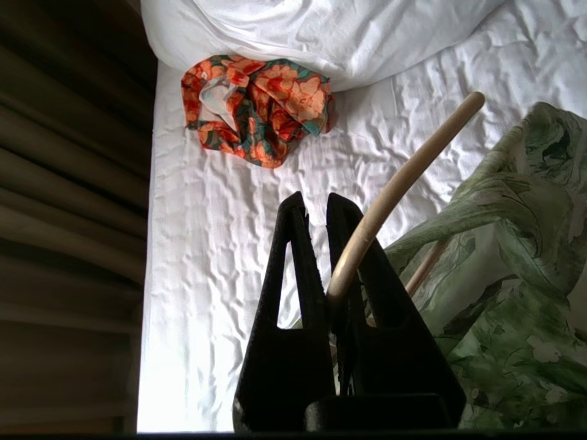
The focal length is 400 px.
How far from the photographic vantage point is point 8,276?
142.1 centimetres

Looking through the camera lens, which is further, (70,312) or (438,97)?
(70,312)

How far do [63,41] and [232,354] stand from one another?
1543 mm

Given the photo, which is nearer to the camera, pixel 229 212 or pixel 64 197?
pixel 229 212

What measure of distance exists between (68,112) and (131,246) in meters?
0.607

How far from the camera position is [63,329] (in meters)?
1.564

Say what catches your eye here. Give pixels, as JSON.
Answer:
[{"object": "hanger", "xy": [403, 178]}, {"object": "shirt", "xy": [531, 244]}]

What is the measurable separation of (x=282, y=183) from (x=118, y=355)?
4.393 ft

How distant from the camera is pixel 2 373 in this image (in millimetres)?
1372

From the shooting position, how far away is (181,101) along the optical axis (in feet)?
3.673

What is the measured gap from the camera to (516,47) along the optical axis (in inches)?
28.82

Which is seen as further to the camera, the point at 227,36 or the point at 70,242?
the point at 70,242

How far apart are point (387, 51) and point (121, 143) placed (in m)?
1.381

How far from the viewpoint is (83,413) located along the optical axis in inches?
61.86

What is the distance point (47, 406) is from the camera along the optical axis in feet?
4.823

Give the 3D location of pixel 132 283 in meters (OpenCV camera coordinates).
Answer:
(-0.759, 0.303, 1.841)

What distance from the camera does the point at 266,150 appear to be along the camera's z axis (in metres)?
0.870

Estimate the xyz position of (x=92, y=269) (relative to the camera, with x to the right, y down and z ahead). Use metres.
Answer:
(-0.877, 0.218, 1.694)
